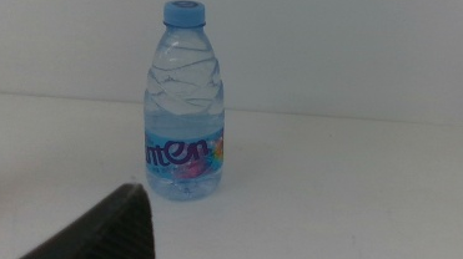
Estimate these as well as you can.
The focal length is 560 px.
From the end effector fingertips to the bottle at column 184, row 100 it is 0.34 meters.
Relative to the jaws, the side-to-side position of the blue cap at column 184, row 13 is 0.09 meters to the left.
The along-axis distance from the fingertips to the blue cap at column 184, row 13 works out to 0.32 meters.
